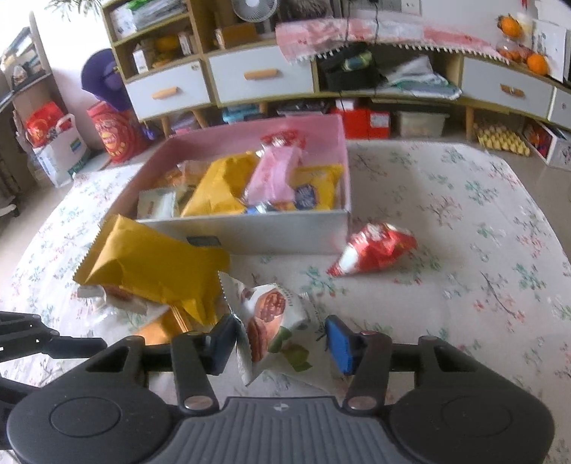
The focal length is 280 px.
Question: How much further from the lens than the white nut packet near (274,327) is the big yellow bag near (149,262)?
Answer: The big yellow bag near (149,262) sits 69 mm further back.

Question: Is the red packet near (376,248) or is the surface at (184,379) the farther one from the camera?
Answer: The red packet near (376,248) sits farther back.

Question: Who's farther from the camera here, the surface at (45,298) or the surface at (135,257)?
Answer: It would be the surface at (45,298).

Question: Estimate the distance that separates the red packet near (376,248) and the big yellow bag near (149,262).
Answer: Looks like 165 mm.

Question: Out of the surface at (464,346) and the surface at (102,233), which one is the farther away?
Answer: The surface at (102,233) is deeper.

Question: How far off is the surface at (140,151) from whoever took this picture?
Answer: About 1258 mm from the camera.

